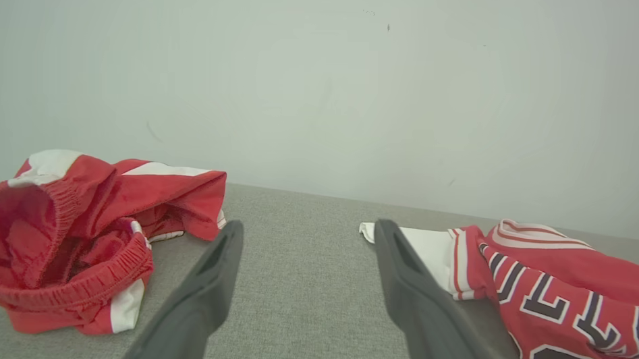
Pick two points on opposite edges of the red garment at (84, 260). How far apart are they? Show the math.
Actual size ~ 12.3 cm
Edges: (76, 327), (98, 159)
Size in pixels = sqrt((98 - 76)**2 + (327 - 159)**2) = 169 px
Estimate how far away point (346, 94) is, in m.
0.56
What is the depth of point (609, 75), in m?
0.53
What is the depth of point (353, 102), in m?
0.56
